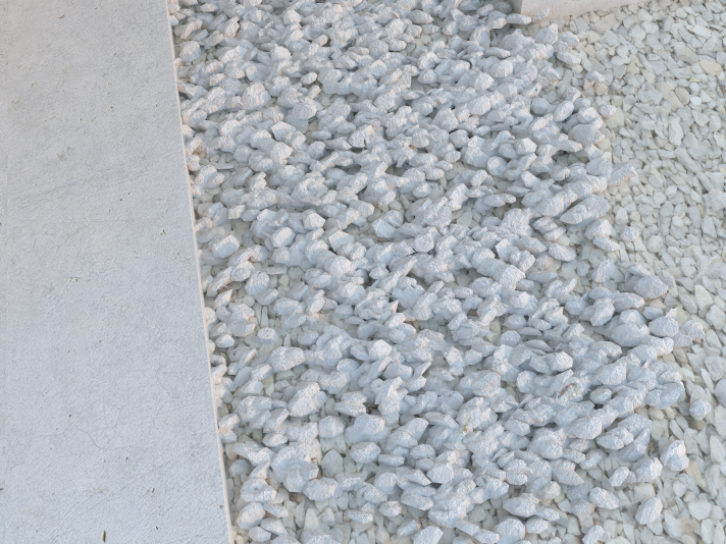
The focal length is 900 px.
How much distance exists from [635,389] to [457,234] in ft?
1.55

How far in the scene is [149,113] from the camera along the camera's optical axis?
2.06m

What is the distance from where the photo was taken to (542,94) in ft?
6.94

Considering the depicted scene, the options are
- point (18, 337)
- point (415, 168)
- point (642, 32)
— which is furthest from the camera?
point (642, 32)

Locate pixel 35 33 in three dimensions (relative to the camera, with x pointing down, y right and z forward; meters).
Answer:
(-0.59, -0.81, 2.22)

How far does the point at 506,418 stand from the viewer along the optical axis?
1681 millimetres

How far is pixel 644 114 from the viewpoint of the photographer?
207 cm

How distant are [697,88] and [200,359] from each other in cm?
127

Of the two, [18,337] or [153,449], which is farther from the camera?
[18,337]

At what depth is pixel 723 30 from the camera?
2197mm

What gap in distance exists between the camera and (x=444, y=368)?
174cm

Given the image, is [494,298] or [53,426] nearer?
[53,426]

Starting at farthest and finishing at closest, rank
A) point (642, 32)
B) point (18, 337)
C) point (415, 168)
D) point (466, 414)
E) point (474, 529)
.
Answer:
point (642, 32)
point (415, 168)
point (18, 337)
point (466, 414)
point (474, 529)

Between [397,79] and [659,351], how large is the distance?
2.82 ft

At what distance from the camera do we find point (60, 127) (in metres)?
2.05

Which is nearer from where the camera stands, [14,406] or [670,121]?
[14,406]

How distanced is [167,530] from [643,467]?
0.85 m

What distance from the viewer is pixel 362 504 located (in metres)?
1.60

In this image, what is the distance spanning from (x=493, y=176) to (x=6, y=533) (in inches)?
48.1

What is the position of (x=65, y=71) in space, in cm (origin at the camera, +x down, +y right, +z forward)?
(-48, -71, 215)

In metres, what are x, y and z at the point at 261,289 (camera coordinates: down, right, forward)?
(0.04, -0.21, 1.85)

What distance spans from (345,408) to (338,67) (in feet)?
2.88

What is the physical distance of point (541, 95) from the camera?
2.11 m
